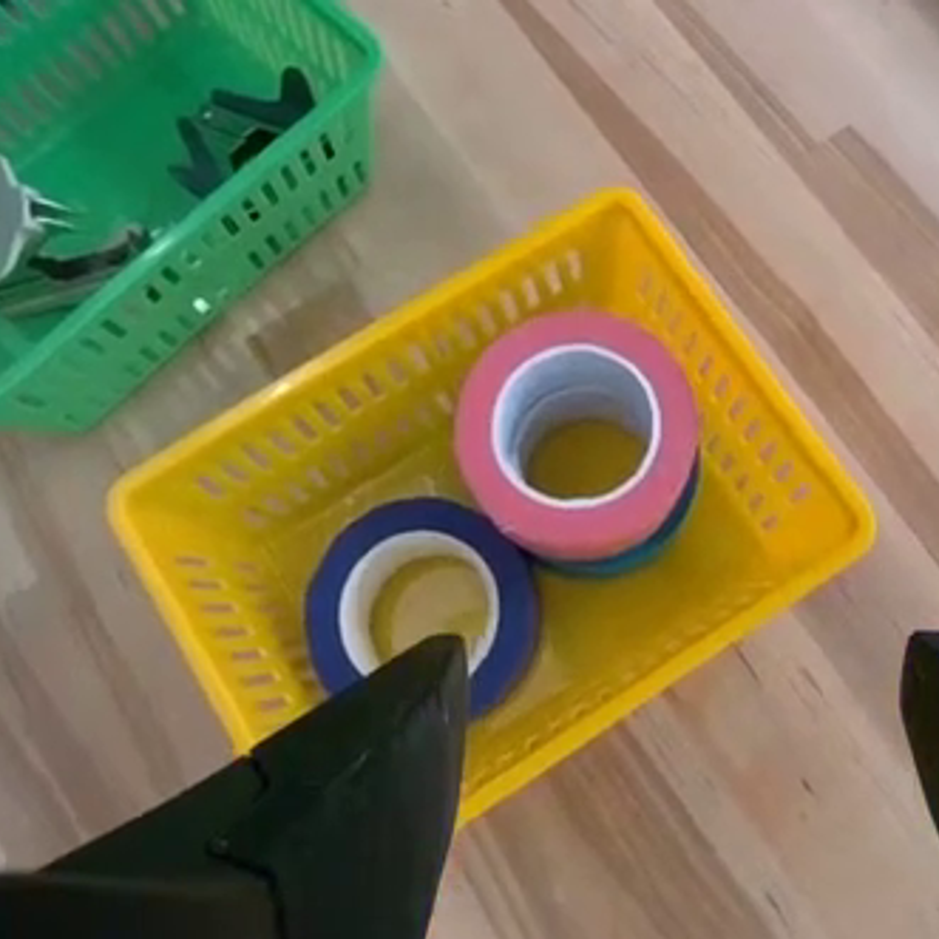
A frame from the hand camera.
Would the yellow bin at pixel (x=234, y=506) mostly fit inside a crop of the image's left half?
yes
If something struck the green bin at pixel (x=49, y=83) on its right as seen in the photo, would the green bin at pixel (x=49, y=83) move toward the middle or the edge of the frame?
the edge
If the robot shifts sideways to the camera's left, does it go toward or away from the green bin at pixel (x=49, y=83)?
toward
